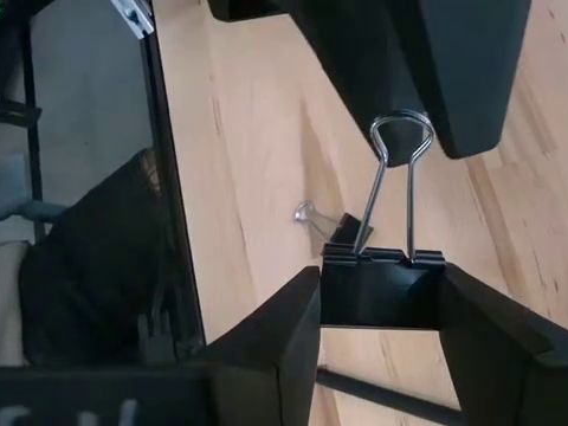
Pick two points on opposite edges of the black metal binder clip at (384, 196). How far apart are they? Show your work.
Physical size ≈ 5.4 cm
Edges: (380, 326), (388, 115)
Size in the image = sqrt((388 - 380)^2 + (326 - 115)^2) = 211 px
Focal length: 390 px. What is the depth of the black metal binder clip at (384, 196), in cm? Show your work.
Distance from the camera = focal length * physical size / size in the image = 390 * 5.4 / 211 = 10.0 cm
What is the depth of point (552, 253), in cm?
21.2
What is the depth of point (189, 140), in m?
0.32
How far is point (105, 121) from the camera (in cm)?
162.3
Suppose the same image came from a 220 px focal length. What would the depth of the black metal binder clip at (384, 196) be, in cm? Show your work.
Distance from the camera = focal length * physical size / size in the image = 220 * 5.4 / 211 = 5.6 cm
